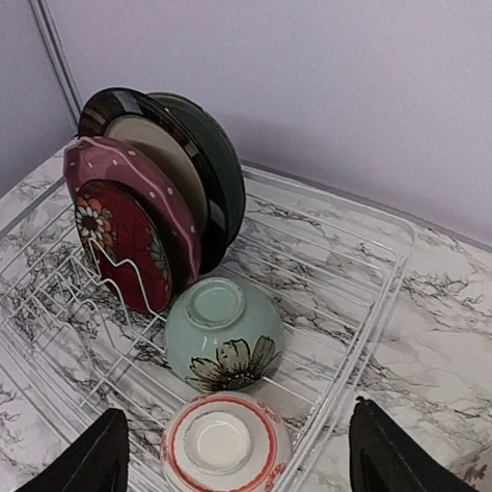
Input: You're trying to reach the plate @ (205, 129). Move left or right?
Output: left
Input: Advance the TCP 170 millimetres along its approach direction: would it remain short of the plate @ (205, 129)?
Output: Yes
Input: How far above or below the gripper's pointing line is the plate @ (205, 129) in the wrist camera image? Use mm. No need to be exact. Use signs: + is down.
Output: -49
